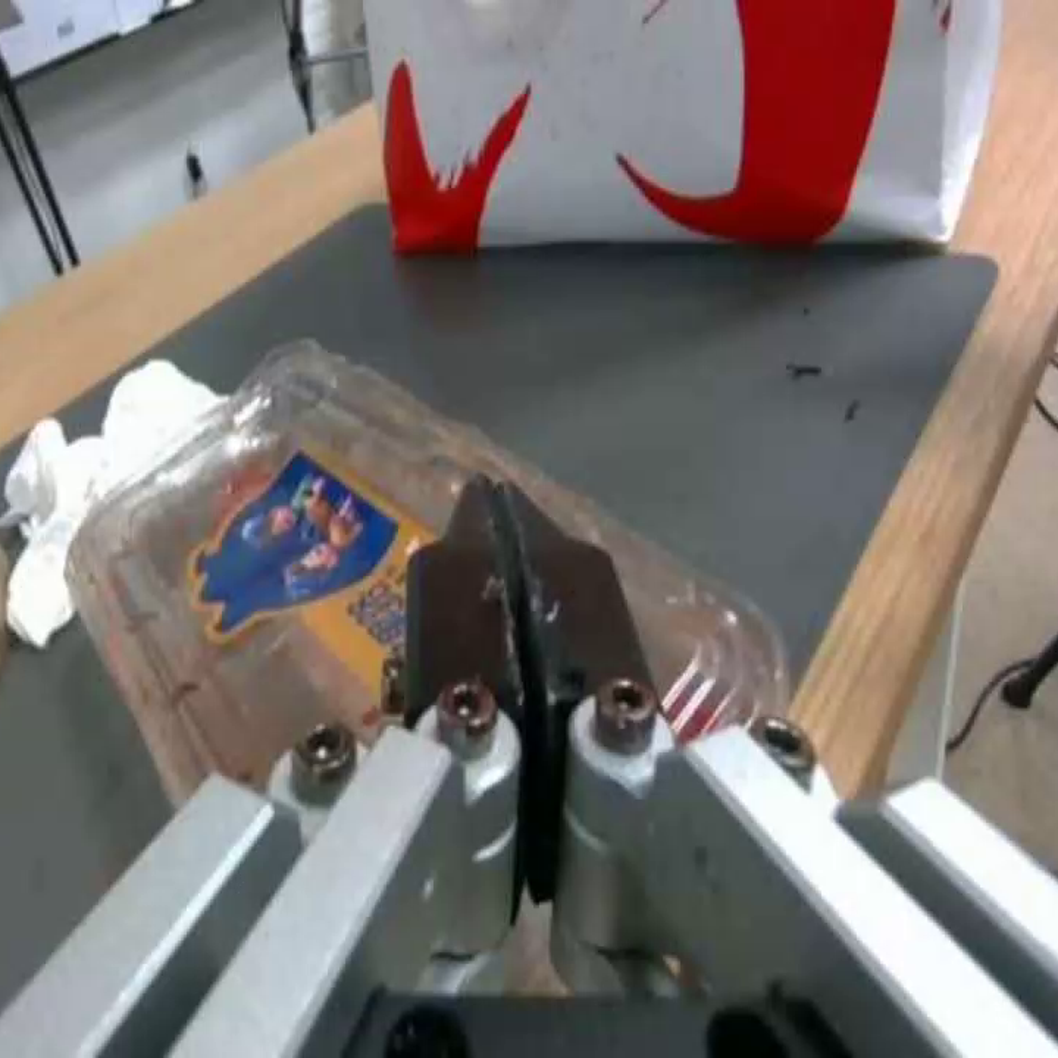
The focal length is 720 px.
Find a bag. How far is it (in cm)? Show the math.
Location: (538, 119)
Opposite edges: (382, 125), (982, 125)
Apparent span = 982 - 382 = 600 px
Actual span ~ 27.8 cm
Depth = focal length * actual span / apparent span = 720 * 27.8 / 600 = 33.4 cm
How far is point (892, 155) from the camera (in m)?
0.278
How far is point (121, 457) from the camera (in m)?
0.295
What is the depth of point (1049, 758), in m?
0.934
